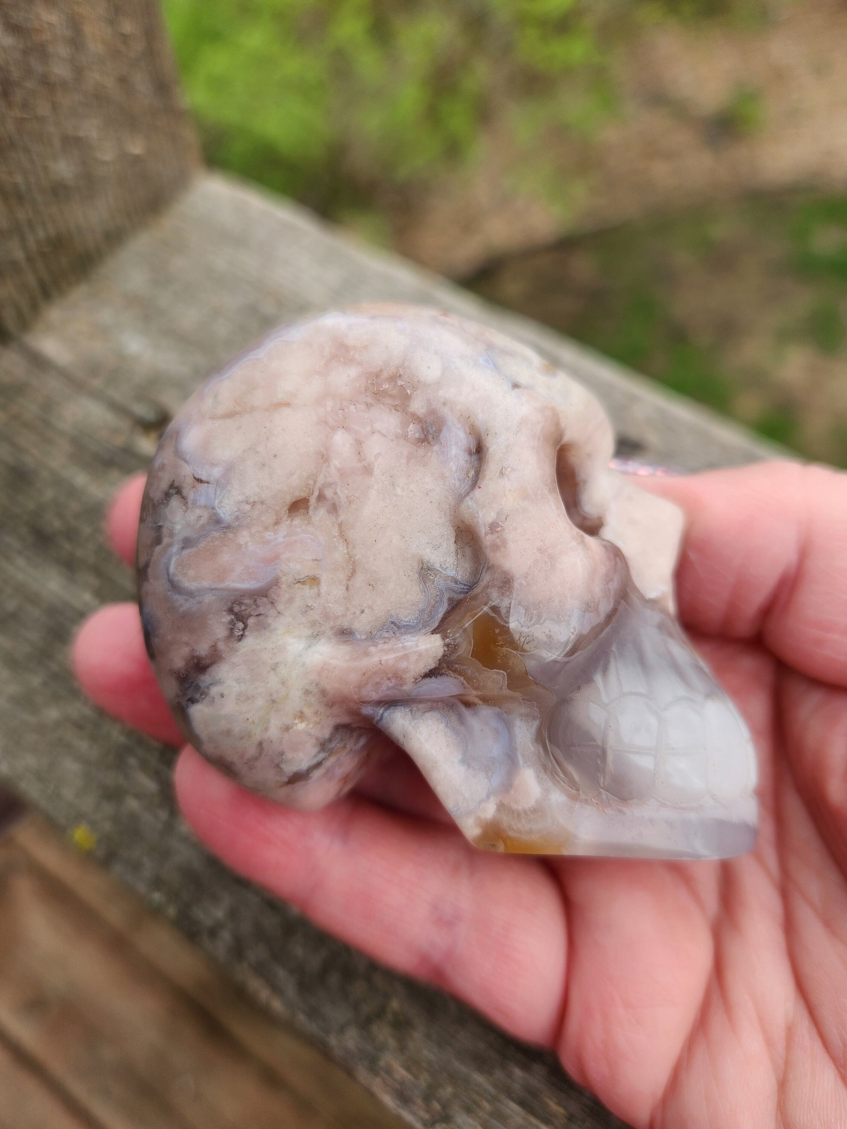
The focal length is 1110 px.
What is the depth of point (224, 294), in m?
0.158
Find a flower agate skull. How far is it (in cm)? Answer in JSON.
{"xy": [436, 594], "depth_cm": 11.3}
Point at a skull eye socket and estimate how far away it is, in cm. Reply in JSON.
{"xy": [573, 494], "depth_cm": 12.2}
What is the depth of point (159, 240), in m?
0.161
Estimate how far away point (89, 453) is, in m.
0.149
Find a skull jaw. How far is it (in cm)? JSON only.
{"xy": [594, 753], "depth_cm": 11.8}
